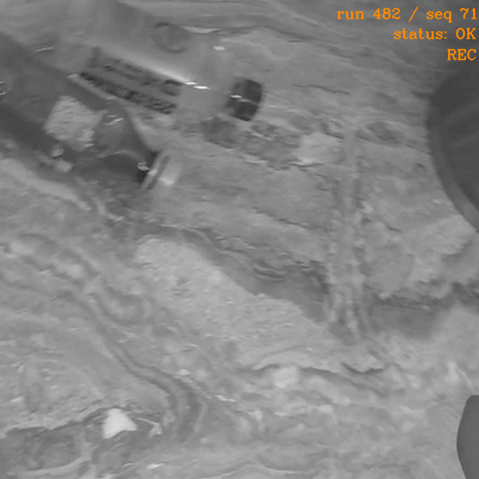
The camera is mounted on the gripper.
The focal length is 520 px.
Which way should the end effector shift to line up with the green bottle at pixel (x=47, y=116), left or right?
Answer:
Left.
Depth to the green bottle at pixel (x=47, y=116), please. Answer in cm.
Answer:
32.1cm.
